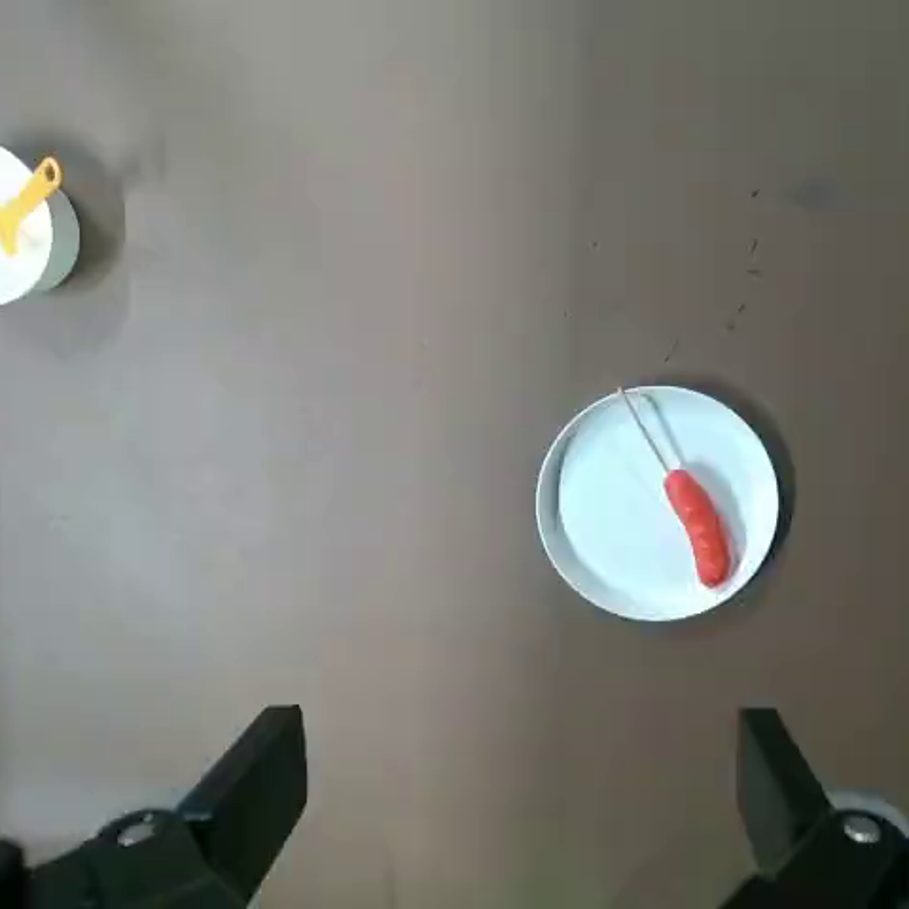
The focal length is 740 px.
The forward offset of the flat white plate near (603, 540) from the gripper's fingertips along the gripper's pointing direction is 420 millimetres.
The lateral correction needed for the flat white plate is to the right.
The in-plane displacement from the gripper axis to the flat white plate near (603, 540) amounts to 36 millimetres to the right and 60 millimetres down.
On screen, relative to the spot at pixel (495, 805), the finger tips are higher.
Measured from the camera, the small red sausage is 547 millimetres away.
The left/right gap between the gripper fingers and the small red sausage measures 105 millimetres to the right.
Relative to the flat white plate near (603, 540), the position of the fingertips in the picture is lower.
